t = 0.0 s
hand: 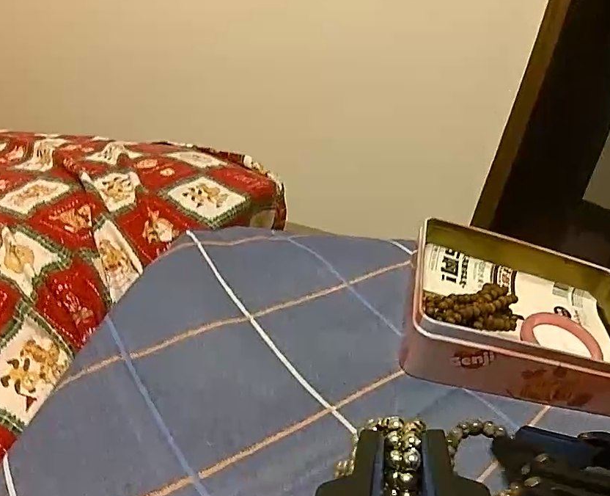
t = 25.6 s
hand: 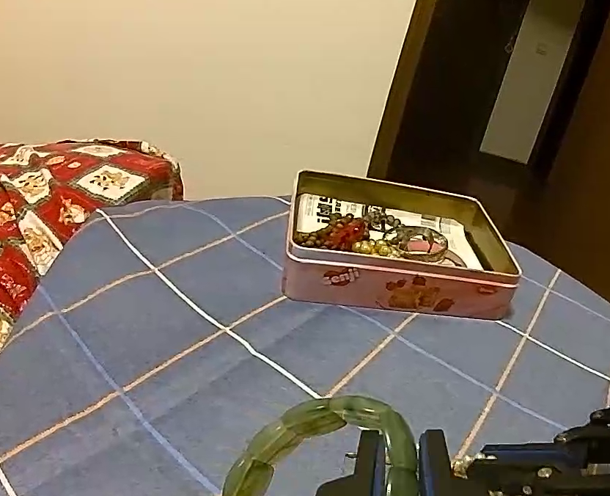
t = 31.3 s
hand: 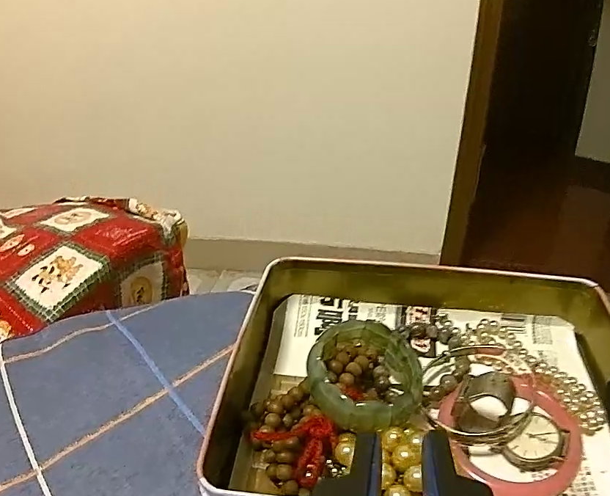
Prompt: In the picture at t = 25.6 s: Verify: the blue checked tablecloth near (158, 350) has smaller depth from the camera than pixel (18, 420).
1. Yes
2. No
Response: 2. No

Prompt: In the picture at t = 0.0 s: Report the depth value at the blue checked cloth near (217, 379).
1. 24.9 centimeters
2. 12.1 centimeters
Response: 1. 24.9 centimeters

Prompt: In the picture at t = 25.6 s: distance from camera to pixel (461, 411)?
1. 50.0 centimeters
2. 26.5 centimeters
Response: 2. 26.5 centimeters

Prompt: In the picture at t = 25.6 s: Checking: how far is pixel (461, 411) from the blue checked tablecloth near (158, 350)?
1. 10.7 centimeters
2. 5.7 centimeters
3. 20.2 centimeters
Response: 3. 20.2 centimeters

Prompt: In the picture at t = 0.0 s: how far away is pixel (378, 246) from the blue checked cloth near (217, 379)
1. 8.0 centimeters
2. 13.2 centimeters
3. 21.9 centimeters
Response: 3. 21.9 centimeters

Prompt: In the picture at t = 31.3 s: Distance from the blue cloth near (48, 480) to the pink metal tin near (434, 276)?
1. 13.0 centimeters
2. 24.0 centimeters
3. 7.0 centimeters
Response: 2. 24.0 centimeters

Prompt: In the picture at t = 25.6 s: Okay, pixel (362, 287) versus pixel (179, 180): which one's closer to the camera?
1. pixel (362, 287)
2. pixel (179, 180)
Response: 1. pixel (362, 287)

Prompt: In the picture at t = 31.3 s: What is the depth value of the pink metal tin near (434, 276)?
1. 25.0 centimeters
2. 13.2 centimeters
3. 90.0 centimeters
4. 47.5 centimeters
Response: 1. 25.0 centimeters

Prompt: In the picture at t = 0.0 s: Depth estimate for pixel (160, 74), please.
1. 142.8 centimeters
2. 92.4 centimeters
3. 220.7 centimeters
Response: 1. 142.8 centimeters

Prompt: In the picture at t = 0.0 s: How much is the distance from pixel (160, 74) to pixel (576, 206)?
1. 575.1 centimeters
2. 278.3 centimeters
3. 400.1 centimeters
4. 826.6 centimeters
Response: 2. 278.3 centimeters

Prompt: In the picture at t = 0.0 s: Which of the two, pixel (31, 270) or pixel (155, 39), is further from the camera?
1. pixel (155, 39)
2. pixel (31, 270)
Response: 1. pixel (155, 39)

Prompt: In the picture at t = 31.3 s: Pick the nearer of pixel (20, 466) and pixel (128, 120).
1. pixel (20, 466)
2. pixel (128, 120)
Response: 1. pixel (20, 466)

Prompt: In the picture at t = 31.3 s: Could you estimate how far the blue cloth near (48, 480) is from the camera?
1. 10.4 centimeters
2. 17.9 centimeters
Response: 2. 17.9 centimeters

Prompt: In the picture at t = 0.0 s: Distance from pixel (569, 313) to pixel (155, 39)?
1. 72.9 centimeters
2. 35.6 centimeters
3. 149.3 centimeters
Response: 3. 149.3 centimeters

